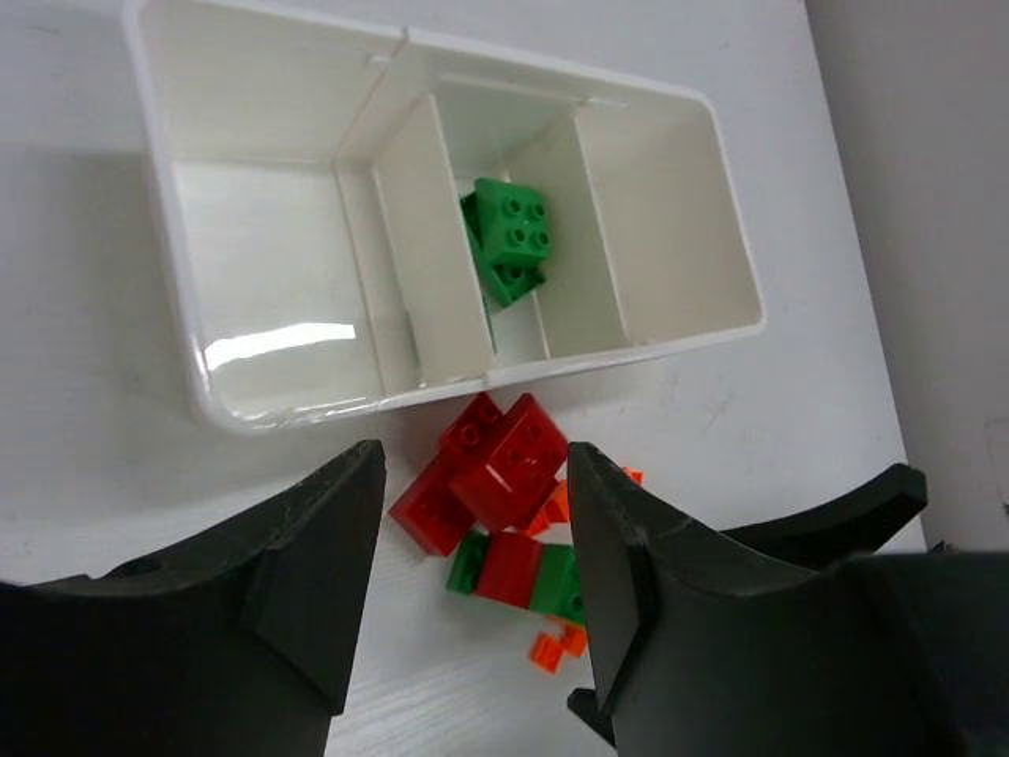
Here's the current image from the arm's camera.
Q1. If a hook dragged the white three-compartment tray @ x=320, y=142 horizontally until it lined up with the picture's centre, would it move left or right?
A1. Right.

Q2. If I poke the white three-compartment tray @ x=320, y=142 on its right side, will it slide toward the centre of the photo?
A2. No.

